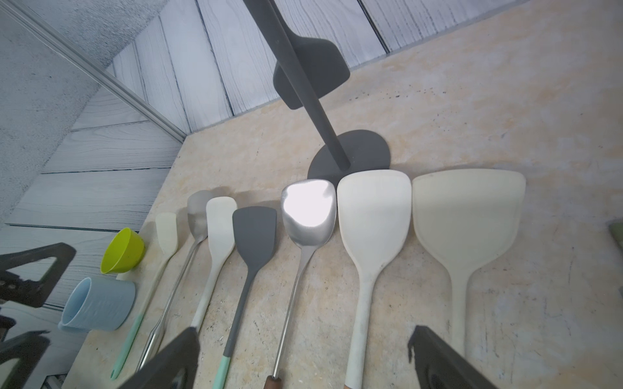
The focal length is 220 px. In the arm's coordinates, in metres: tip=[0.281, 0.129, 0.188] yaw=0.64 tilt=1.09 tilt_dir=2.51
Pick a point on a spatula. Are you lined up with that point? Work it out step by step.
Spatula: at (468, 203)
Going straight down, the gripper lands at: (391, 342)
Offset right in the picture ≈ 0.103 m
Offset up in the picture ≈ 0.115 m
Picture right, in the arm's axes = (cos(yaw), sin(yaw)) = (cos(0.64), sin(0.64)) = (0.802, 0.597)
Picture up, in the arm's axes = (-sin(yaw), cos(yaw)) = (-0.597, 0.802)
Move = offset right · picture right + offset up · picture up = 0.103 · (0.802, 0.597) + 0.115 · (-0.597, 0.802) = (0.014, 0.154) m
New position = tip + move = (0.281, 0.129) + (0.014, 0.154) = (0.295, 0.283) m
Distance to move = √(0.014² + 0.154²) = 0.155 m
Lined up (within 0.02 m)? 0.155 ≥ 0.02, so no
